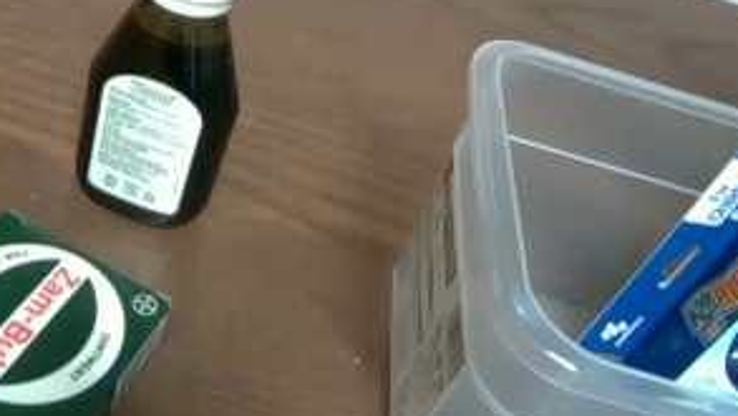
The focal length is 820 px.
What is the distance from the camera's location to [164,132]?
0.871 feet

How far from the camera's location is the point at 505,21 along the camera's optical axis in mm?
512

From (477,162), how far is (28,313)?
134 millimetres

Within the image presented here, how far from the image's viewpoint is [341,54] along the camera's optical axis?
426mm

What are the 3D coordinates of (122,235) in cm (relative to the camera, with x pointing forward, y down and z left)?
(29.1, 1.0, 9.1)

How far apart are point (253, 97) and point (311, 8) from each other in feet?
0.308

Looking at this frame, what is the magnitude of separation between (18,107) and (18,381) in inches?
5.72

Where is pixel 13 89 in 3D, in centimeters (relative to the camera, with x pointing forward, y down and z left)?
(32.2, -5.0, 14.8)

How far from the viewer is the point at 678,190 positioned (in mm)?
291

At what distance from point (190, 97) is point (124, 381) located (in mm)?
91

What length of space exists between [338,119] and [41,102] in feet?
0.446

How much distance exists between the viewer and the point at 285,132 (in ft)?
1.200

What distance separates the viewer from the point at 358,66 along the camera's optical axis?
424mm

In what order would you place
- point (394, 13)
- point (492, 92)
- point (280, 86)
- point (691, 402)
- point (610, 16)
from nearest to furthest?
point (691, 402), point (492, 92), point (280, 86), point (394, 13), point (610, 16)

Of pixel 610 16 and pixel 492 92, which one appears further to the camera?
pixel 610 16

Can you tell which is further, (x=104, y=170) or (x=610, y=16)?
(x=610, y=16)

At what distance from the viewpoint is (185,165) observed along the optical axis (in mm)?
276

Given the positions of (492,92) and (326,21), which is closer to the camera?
(492,92)

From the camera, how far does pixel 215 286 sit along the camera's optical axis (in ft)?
0.958

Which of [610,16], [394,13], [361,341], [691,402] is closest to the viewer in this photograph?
[691,402]

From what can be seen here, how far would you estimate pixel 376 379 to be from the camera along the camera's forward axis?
0.954 ft

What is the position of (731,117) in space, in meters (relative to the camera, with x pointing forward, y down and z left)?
(0.278, -0.028, -0.110)
